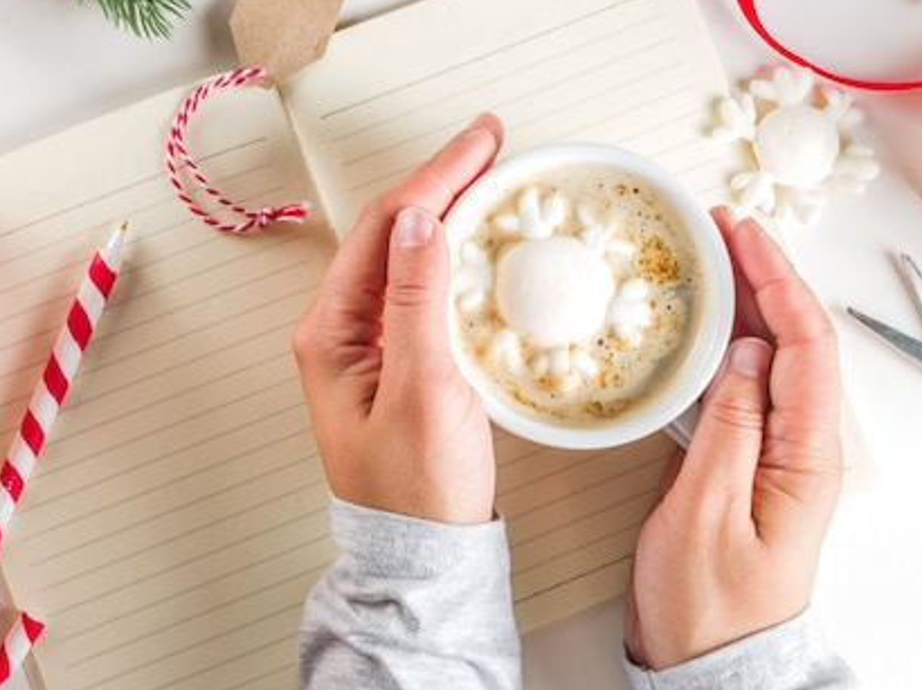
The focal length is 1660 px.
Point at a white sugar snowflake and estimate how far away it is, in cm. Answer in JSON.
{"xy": [794, 144], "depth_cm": 52.8}
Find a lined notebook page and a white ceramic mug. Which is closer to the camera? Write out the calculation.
Lined notebook page: pixel (540, 86), depth ≈ 53.6 cm
White ceramic mug: pixel (695, 295), depth ≈ 48.2 cm
Depths: 48.2 < 53.6
Closer to the camera: white ceramic mug
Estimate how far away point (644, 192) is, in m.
0.485
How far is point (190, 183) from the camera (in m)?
0.534
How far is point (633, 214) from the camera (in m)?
0.485
